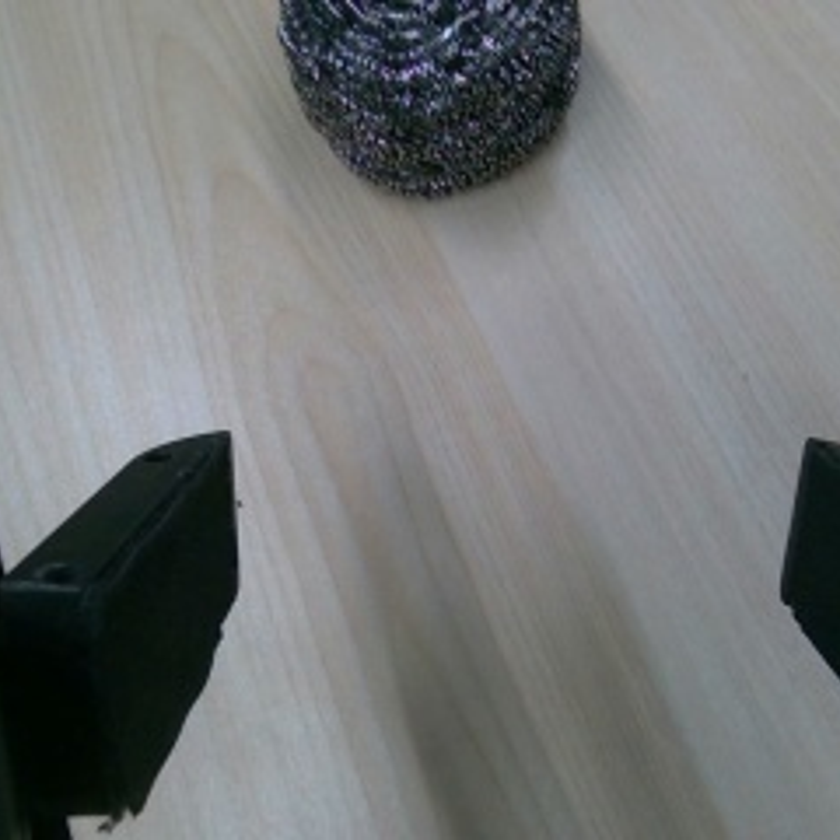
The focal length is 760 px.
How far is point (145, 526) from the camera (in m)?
0.074
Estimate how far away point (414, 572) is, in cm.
14.6
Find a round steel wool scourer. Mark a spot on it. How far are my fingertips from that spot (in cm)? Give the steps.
Where the fingertips would meet: pixel (496, 463), depth ≈ 11.2 cm
Round steel wool scourer: pixel (435, 78), depth ≈ 13.3 cm
Ahead = object depth - fingertip depth = 13.3 - 11.2 = 2.1 cm
Right of the fingertips ≈ -0.9 cm
Down from the fingertips ≈ -6.6 cm
Total distance = √(ahead² + right² + down²) = √(2.1² + (-0.9)² + (-6.6)²) = 7.0 cm
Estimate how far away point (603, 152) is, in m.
0.169
